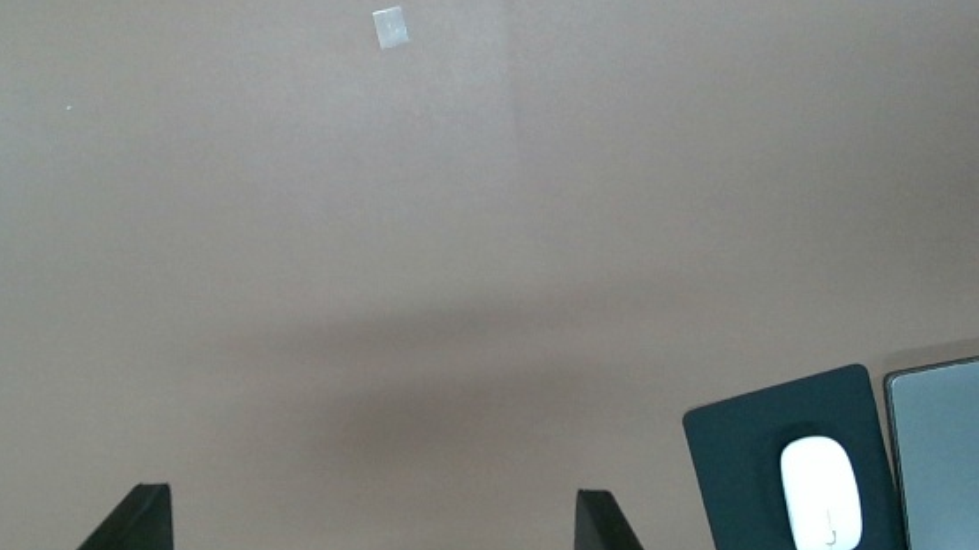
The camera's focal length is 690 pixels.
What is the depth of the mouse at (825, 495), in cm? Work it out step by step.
Physical size ≈ 6.0 cm
Edge pixels: (787, 503), (858, 489)
Size in the image = √((858 - 787)² + (503 - 489)²) = 72 px
Distance from the camera = focal length · physical size / size in the image = 690 · 6.0 / 72 = 57.5 cm
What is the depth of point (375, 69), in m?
0.563
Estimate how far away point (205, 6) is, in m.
0.560
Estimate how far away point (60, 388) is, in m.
0.606
